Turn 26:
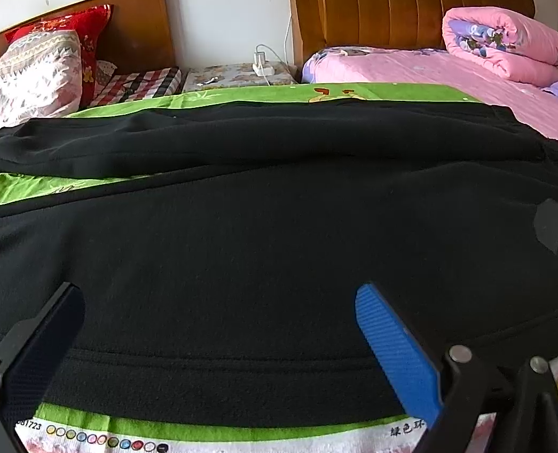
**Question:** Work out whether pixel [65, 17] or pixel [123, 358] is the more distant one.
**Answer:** It would be pixel [65, 17].

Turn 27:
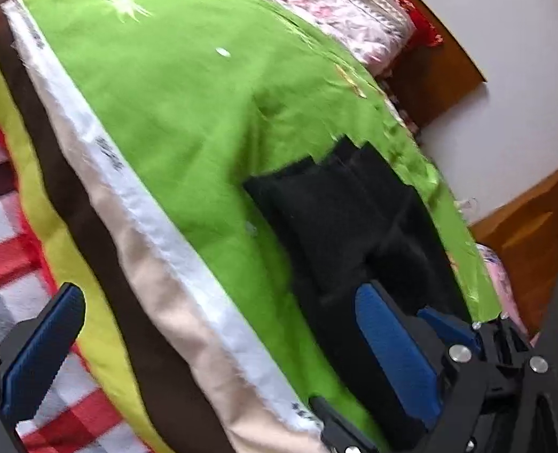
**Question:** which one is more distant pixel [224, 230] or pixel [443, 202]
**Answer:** Pixel [443, 202] is further away.

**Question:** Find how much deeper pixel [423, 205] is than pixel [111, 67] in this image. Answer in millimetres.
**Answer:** 80 mm more distance.

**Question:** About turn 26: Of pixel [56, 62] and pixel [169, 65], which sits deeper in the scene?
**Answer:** That would be pixel [169, 65].

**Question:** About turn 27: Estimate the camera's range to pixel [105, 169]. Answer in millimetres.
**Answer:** 170 mm from the camera.

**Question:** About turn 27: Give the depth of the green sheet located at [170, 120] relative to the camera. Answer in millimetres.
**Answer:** About 191 mm.

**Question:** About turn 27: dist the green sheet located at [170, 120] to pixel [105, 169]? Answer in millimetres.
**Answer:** Roughly 52 mm.

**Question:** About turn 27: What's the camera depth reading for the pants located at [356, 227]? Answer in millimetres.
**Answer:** It's about 207 mm away.

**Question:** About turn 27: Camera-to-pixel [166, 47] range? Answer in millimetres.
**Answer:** Estimated at 217 mm.

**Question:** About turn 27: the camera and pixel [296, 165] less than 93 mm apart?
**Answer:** No

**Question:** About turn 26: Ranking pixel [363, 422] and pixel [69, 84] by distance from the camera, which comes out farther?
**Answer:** pixel [69, 84]

